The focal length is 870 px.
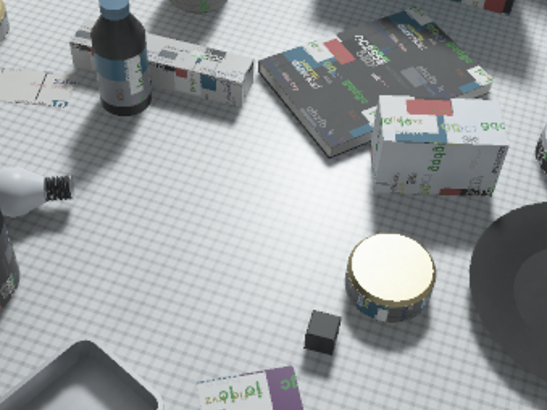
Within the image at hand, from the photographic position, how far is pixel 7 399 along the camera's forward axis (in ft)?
2.379

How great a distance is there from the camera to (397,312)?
79.7 cm

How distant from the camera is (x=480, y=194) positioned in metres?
0.915

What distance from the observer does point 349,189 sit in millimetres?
918

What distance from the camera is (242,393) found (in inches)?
30.14

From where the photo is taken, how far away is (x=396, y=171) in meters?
0.889

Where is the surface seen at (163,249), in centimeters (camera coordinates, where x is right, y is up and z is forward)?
(-10.7, -4.3, 86.1)

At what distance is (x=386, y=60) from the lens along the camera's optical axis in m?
1.024

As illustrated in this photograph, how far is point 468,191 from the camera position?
2.988 feet

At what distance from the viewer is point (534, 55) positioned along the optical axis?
107.0 centimetres
